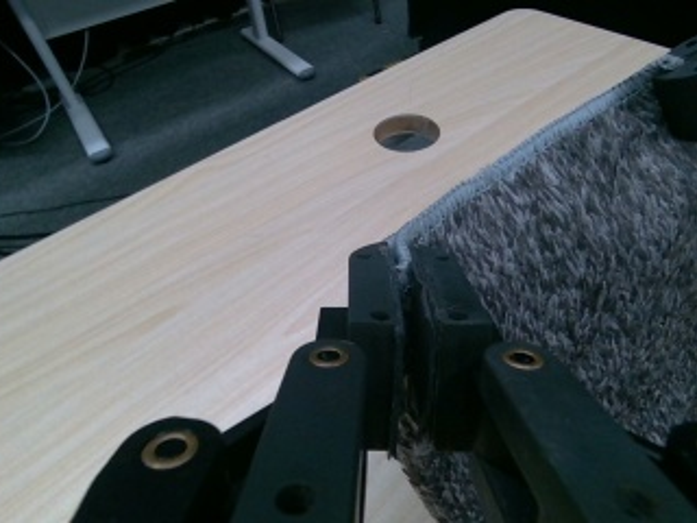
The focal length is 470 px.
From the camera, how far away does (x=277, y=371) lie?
233 millimetres

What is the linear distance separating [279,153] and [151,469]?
0.318 metres

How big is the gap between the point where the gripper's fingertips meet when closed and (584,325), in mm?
50

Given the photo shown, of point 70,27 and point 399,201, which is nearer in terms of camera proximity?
point 399,201

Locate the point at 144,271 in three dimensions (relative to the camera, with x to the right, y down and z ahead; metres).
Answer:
(-0.122, 0.006, 0.287)

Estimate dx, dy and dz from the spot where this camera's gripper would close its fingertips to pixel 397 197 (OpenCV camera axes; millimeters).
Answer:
(20, -50, 196)

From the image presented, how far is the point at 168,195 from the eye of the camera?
33.4 centimetres

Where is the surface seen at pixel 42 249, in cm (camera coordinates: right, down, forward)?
(-19.8, -0.8, 30.9)

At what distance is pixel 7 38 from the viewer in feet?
5.276

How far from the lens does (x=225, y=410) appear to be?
0.222 metres

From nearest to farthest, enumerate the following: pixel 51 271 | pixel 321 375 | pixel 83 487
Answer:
pixel 321 375, pixel 83 487, pixel 51 271

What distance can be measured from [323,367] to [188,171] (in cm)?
31.4

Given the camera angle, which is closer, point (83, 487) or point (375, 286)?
point (375, 286)

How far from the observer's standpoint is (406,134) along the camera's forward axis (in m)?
0.376

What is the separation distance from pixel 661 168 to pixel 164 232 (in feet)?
0.896

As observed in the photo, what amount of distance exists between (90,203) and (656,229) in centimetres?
147.8

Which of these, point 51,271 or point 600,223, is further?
point 51,271

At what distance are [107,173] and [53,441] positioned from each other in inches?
55.26

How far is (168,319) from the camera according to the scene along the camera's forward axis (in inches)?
10.27

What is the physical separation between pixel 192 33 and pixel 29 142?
34.60 inches

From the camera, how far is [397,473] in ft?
0.644

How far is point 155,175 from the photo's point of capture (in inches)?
55.85

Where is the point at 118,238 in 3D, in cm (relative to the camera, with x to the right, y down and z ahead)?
(-14.9, -1.5, 30.9)

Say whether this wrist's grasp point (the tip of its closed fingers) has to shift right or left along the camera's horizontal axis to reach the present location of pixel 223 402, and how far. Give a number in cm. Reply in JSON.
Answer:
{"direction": "left", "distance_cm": 7.2}

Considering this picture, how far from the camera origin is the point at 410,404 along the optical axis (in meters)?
0.089

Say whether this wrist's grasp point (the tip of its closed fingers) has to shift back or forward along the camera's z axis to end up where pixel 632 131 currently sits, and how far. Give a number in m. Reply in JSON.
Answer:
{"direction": "forward", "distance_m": 0.022}

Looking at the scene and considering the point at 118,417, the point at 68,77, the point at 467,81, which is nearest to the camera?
the point at 118,417
